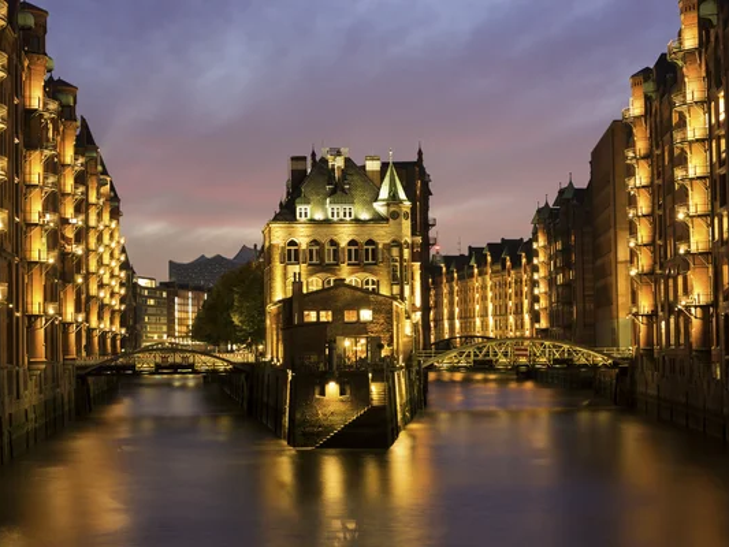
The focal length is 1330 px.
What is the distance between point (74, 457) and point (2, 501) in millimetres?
18977

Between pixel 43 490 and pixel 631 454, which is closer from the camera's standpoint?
pixel 43 490

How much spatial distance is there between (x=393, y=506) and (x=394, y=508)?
0.38m

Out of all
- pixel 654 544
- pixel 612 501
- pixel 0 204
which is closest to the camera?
pixel 654 544

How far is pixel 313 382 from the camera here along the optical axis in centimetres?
7694

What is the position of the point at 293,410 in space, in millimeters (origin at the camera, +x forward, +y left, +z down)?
(79310, 4254, 8221)

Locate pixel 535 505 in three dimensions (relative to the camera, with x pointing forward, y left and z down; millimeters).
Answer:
(58691, -7566, 10260)

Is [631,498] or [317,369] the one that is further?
[317,369]

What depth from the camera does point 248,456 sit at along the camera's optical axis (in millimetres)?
77434

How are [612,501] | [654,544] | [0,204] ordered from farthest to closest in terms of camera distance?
1. [0,204]
2. [612,501]
3. [654,544]

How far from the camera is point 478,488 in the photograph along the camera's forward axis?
64190 mm

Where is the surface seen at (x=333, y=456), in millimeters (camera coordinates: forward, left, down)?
(74437, 1766, 10249)

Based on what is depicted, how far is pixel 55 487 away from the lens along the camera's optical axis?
63.5 metres

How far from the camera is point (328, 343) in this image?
7937cm

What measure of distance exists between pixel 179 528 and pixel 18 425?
2785 centimetres

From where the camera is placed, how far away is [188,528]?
53184 millimetres

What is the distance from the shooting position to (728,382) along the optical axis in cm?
7851

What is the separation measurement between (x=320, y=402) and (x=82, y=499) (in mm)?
20123

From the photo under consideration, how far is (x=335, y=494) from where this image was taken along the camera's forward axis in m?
61.0

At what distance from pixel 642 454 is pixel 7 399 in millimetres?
35839

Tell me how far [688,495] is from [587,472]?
10.0 m

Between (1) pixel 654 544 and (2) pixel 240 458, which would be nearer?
(1) pixel 654 544

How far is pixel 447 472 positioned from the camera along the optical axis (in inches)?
2766
